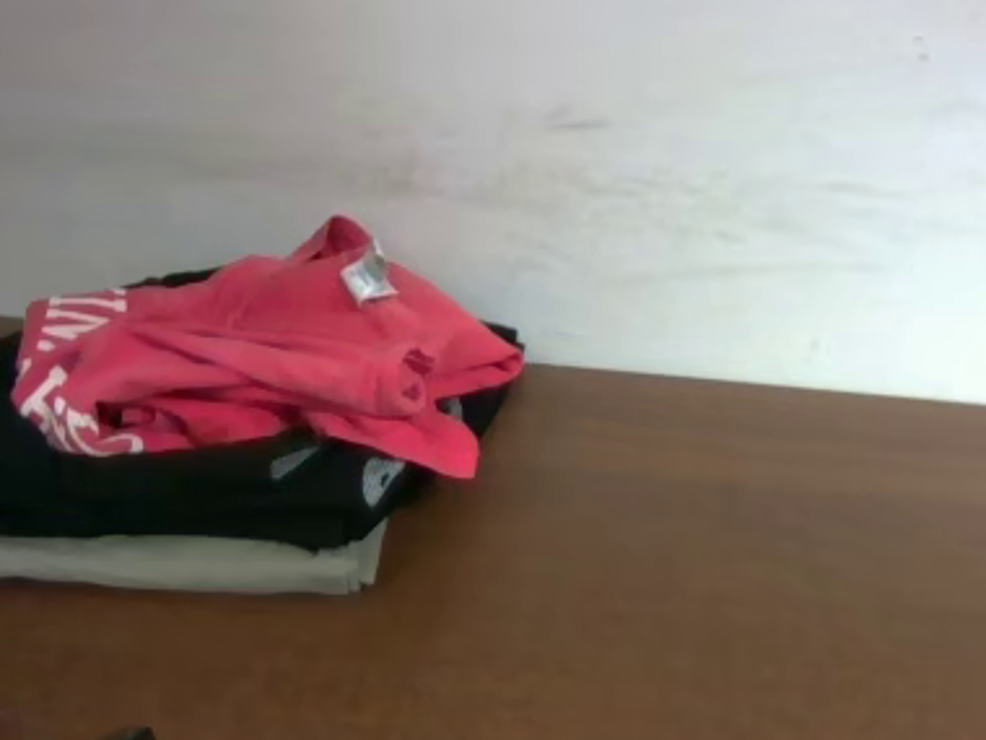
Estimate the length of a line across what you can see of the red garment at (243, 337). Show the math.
True size ≈ 27.1 cm
Endpoints: (26, 324), (520, 355)
Size in pixels = √((520 − 26)² + (355 − 324)²) = 495 px
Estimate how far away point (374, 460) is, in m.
0.38
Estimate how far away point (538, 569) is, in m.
0.42
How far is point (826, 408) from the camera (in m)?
0.61
